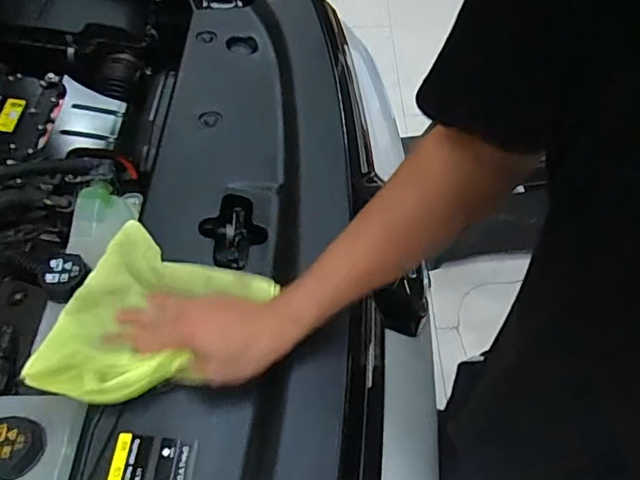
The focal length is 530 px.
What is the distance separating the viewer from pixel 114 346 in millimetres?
480

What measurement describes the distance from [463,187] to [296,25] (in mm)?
580

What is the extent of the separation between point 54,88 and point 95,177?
28.2 cm

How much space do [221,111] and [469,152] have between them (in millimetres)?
432

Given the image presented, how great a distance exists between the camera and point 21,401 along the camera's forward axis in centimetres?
54.4

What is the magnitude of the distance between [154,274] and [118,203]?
0.200 metres

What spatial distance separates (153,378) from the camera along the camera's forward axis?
1.556ft

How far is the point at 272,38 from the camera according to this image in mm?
854

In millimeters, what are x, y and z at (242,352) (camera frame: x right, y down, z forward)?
(-69, 101, 475)

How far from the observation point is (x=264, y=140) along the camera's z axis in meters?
0.766

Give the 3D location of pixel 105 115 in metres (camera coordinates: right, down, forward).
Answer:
(-0.340, -0.199, 0.851)

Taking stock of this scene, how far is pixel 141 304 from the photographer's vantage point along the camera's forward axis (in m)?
0.533

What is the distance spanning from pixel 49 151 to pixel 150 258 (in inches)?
15.36

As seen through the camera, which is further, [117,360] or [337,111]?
[337,111]

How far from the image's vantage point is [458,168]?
1.345ft

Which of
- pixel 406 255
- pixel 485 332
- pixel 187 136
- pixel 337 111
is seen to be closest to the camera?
pixel 406 255

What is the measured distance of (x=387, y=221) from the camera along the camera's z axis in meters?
0.459

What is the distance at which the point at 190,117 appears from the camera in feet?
2.303

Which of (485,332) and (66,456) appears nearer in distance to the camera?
(66,456)

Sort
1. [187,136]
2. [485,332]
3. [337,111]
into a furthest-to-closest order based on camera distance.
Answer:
[485,332] > [337,111] > [187,136]

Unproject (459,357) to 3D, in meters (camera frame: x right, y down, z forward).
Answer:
(0.391, 0.327, 1.477)

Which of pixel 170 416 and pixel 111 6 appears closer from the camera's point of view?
pixel 170 416

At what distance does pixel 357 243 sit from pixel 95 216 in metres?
0.374
